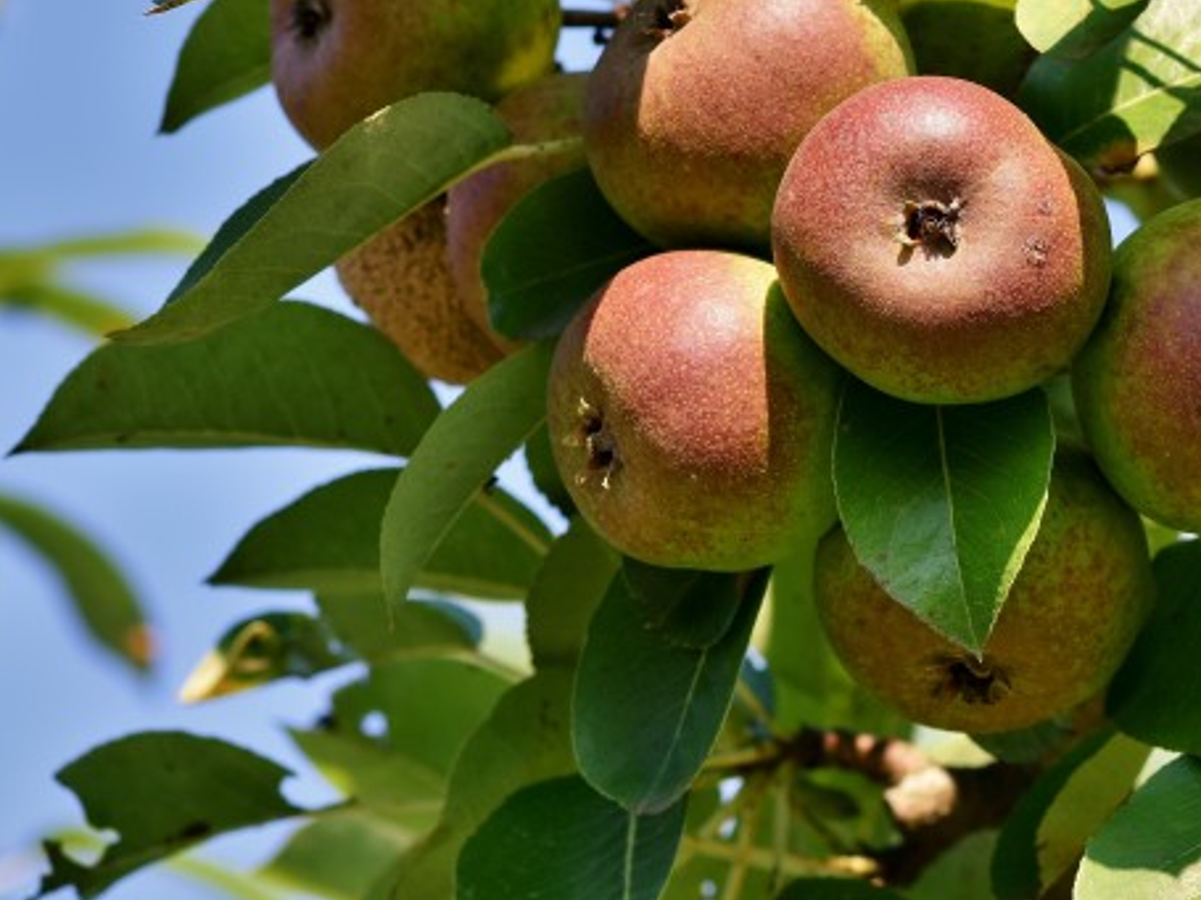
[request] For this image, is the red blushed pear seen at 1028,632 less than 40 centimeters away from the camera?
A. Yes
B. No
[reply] B
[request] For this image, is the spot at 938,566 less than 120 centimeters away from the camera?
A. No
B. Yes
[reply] B
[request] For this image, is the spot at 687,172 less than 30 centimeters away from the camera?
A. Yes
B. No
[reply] B
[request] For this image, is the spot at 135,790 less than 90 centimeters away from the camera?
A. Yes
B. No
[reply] A
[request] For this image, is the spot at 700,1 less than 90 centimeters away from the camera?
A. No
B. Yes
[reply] B
